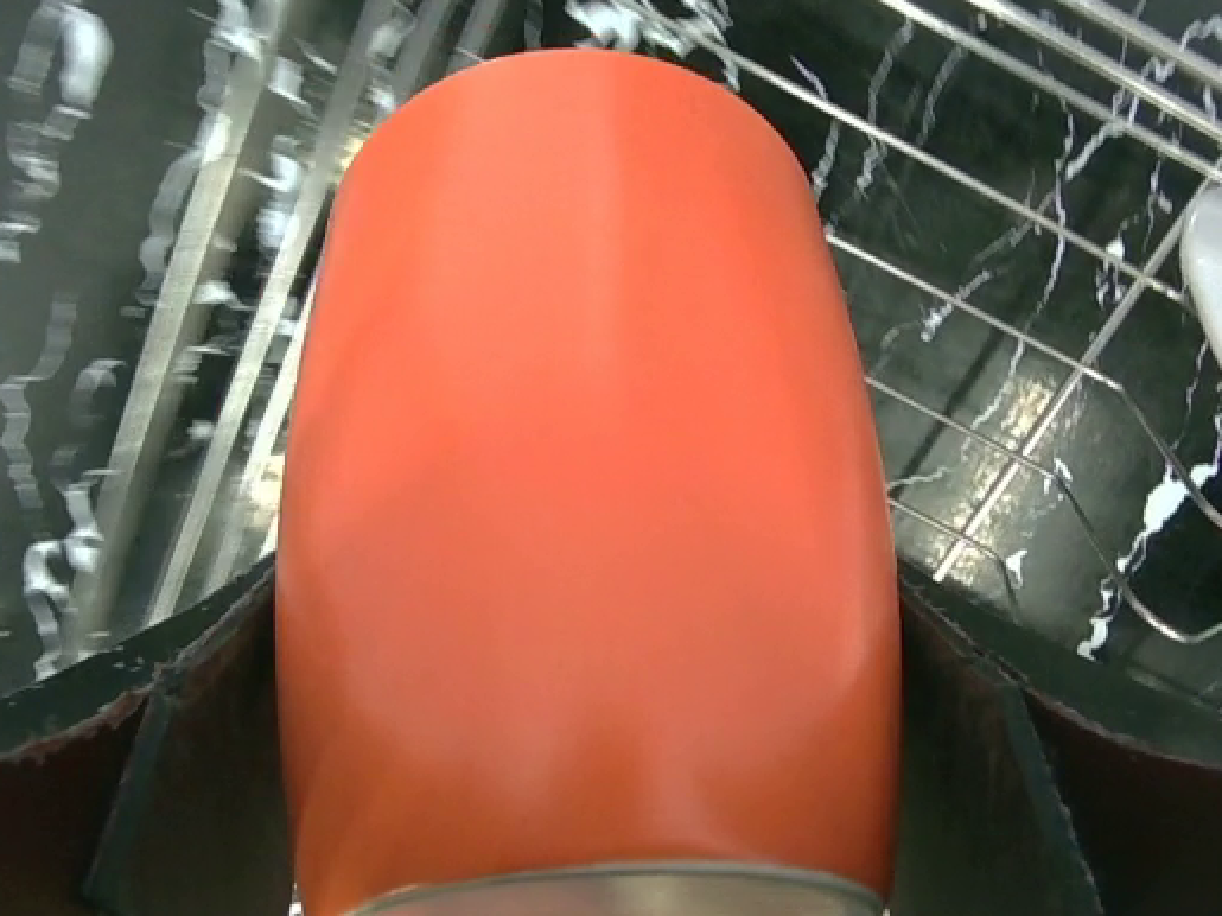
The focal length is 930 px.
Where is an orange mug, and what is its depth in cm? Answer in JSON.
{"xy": [587, 570], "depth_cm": 8.6}
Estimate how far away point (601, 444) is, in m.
0.091
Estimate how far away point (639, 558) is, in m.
0.087
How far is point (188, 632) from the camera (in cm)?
9.8
